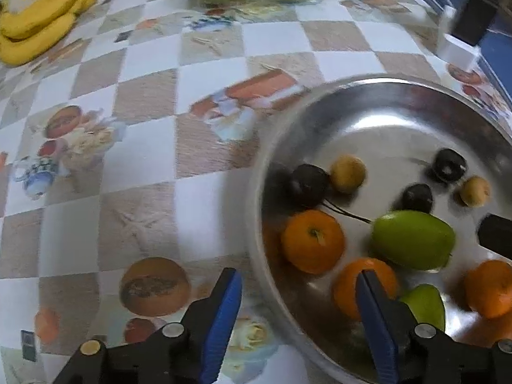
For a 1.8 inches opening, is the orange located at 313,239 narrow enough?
Yep

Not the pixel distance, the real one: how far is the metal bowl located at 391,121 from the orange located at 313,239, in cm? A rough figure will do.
13 centimetres

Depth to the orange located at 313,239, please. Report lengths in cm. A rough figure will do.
16 centimetres

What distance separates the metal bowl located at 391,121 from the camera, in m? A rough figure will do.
0.23 metres

